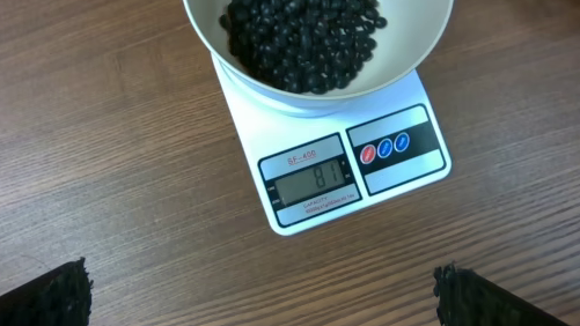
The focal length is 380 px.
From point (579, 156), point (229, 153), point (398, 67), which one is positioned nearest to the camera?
point (398, 67)

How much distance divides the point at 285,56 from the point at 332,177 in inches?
3.87

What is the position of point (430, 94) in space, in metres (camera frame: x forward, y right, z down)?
(0.328, 0.121, -0.060)

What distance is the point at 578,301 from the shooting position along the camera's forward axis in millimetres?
311

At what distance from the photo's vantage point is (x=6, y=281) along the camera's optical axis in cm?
28.2

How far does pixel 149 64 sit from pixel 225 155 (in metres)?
0.10

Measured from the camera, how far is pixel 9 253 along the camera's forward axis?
0.28m

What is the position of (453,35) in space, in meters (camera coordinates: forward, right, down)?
(0.337, 0.145, -0.114)

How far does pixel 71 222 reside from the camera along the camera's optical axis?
0.29 meters

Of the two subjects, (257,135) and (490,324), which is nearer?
(490,324)

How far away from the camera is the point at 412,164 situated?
29.9 centimetres

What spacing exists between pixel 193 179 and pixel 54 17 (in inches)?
7.52

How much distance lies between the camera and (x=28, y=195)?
29.2cm

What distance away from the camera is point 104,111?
0.31m

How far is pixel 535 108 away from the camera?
332 millimetres

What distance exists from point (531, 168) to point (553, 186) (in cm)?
2.3

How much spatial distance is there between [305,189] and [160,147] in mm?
123

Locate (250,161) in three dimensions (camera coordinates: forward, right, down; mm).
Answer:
(287, -30, -1)

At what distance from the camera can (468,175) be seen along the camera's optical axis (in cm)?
32.0

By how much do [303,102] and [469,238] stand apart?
190 millimetres

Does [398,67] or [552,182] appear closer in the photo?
[398,67]

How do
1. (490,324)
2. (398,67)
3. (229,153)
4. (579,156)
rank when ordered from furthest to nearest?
(579,156) > (229,153) > (398,67) > (490,324)

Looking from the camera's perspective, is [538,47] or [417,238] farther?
[538,47]
